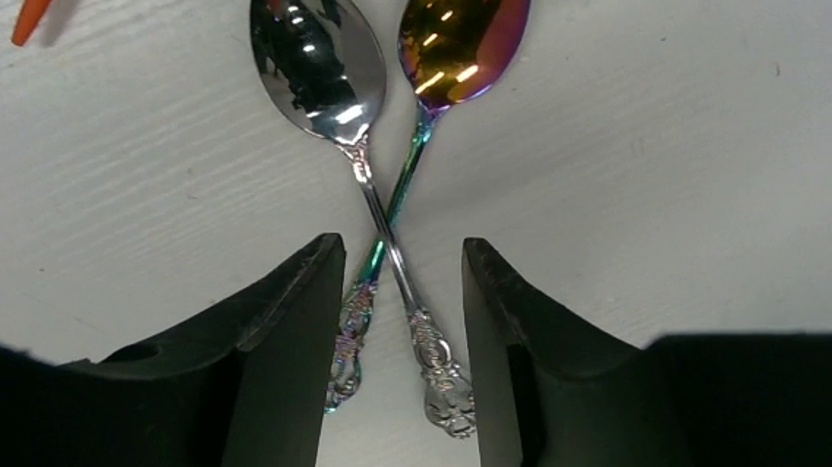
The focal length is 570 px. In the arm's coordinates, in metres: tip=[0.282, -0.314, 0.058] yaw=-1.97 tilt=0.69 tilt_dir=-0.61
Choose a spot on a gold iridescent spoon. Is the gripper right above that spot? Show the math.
Gold iridescent spoon: at (466, 15)
Spot straight below the gripper: (388, 215)
Offset right in the picture ≈ 0.019 m
Offset up in the picture ≈ 0.060 m
Picture right, in the arm's axes = (cos(yaw), sin(yaw)) = (cos(-1.97), sin(-1.97)) = (-0.389, -0.921)
Picture up, in the arm's axes = (-sin(yaw), cos(yaw)) = (0.921, -0.389)
Move = offset right × picture right + offset up × picture up = 0.019 × (-0.389, -0.921) + 0.060 × (0.921, -0.389) = (0.048, -0.041) m
Target = tip + move = (0.282, -0.314) + (0.048, -0.041) = (0.330, -0.355) m
Distance to move = √(0.048² + (-0.041)²) = 0.063 m
Lined up (within 0.02 m)? 0.063 ≥ 0.02, so no
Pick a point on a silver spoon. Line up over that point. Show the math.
Silver spoon: at (315, 59)
Spot straight below the gripper: (388, 215)
Offset right in the picture ≈ -0.022 m
Offset up in the picture ≈ 0.048 m
Picture right, in the arm's axes = (cos(yaw), sin(yaw)) = (cos(-1.97), sin(-1.97)) = (-0.389, -0.921)
Picture up, in the arm's axes = (-sin(yaw), cos(yaw)) = (0.921, -0.389)
Move = offset right × picture right + offset up × picture up = -0.022 × (-0.389, -0.921) + 0.048 × (0.921, -0.389) = (0.053, 0.002) m
Target = tip + move = (0.282, -0.314) + (0.053, 0.002) = (0.335, -0.312) m
Distance to move = √(0.053² + 0.002²) = 0.053 m
Lined up already (within 0.02 m)? 0.053 ≥ 0.02, so no
